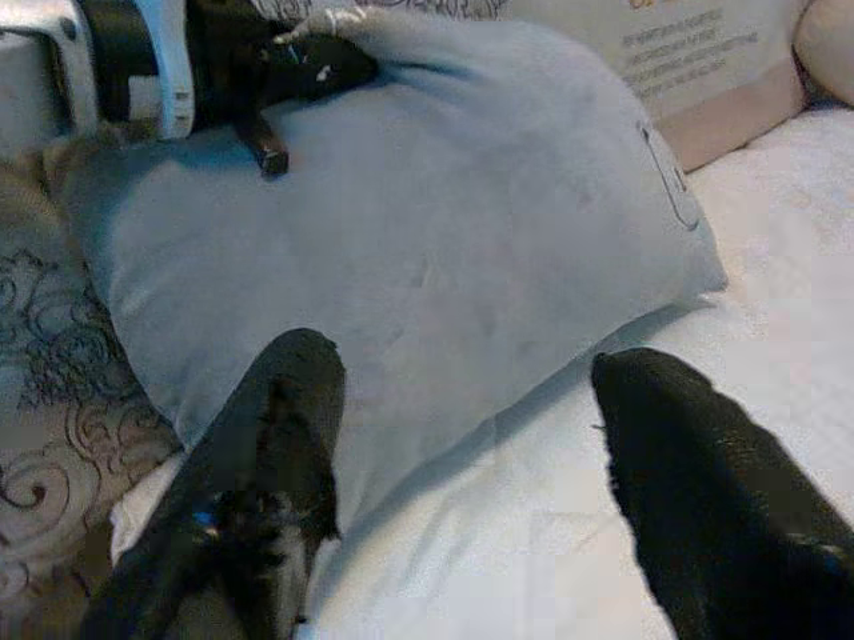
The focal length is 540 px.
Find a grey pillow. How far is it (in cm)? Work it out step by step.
Pixel: (482, 210)
Endpoints: (144, 389), (622, 85)
Size in pixels = sqrt((622 - 144)^2 + (389 - 85)^2) = 566 px
True size: about 34.4 cm
Depth = focal length * true size / size in pixels = 540 * 34.4 / 566 = 32.8 cm
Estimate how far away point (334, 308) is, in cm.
26.3
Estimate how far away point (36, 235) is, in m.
0.294
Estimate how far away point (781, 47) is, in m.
0.836
